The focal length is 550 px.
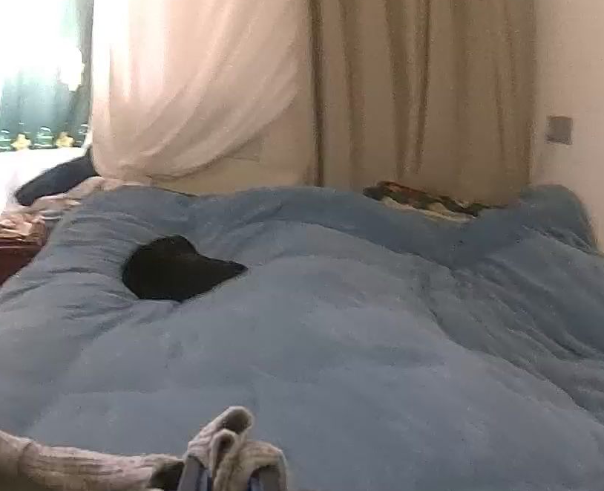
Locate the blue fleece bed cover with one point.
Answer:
[396, 351]

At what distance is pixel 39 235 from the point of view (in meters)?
1.66

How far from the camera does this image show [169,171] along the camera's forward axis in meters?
1.81

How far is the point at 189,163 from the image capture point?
1814mm

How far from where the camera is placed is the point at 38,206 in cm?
168.9

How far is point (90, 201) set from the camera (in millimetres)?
1696

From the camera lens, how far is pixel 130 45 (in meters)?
1.71
